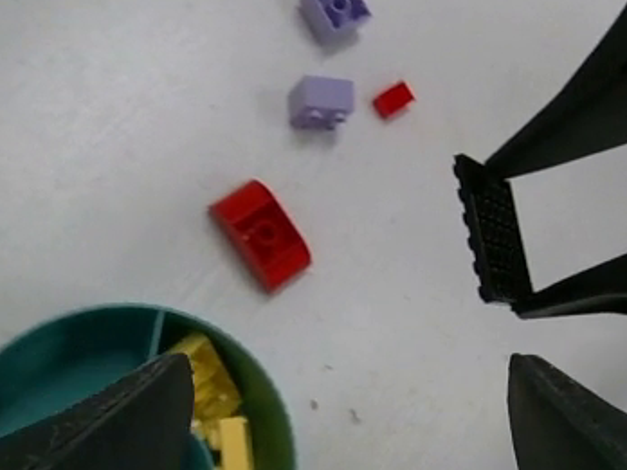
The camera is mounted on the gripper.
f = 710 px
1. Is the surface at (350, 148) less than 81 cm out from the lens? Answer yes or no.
Yes
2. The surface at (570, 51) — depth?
Roughly 54.3 cm.
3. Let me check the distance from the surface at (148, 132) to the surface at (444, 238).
About 20.0 cm apart.
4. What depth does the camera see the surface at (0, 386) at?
Roughly 33.2 cm from the viewpoint.
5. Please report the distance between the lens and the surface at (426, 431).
Depth: 44.4 cm.
